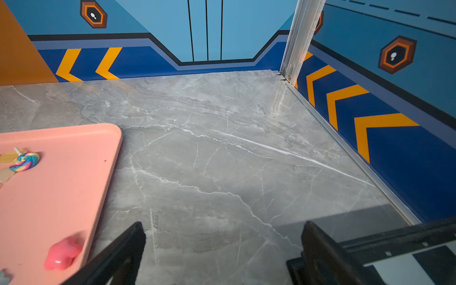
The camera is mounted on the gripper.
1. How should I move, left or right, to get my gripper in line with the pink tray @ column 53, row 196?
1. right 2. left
2. left
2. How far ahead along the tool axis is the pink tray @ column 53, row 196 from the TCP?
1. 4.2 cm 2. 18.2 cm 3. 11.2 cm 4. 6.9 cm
4. 6.9 cm
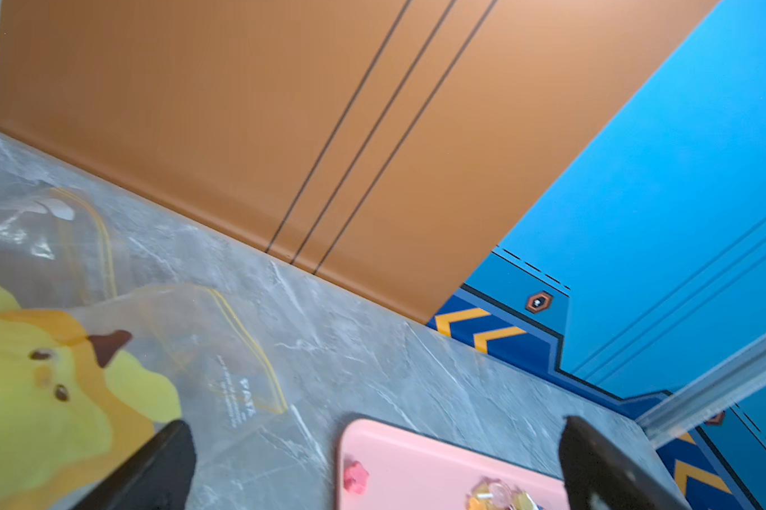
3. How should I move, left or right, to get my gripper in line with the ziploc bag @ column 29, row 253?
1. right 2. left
2. left
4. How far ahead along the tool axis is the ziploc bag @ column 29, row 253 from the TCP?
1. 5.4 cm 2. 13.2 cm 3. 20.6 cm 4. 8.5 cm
3. 20.6 cm
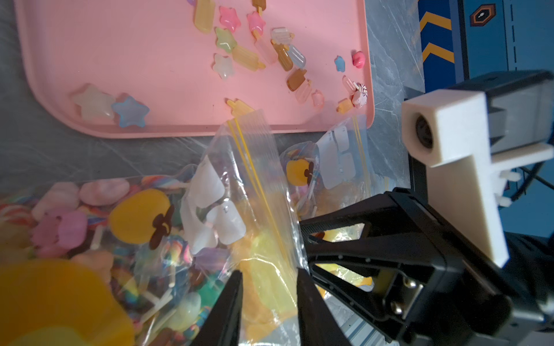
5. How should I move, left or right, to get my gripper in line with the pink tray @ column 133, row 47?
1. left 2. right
1. left
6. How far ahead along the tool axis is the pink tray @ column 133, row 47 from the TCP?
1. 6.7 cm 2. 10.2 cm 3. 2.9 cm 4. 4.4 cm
2. 10.2 cm
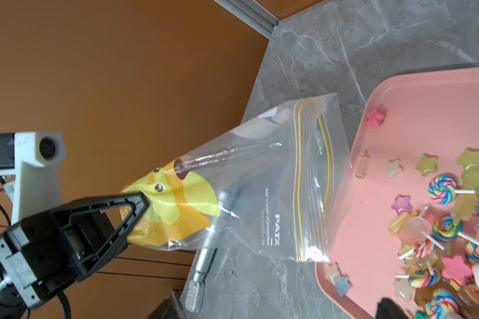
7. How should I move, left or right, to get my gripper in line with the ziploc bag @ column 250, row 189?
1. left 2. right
1. left
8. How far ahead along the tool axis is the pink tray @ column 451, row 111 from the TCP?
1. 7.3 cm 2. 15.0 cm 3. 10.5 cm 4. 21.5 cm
4. 21.5 cm
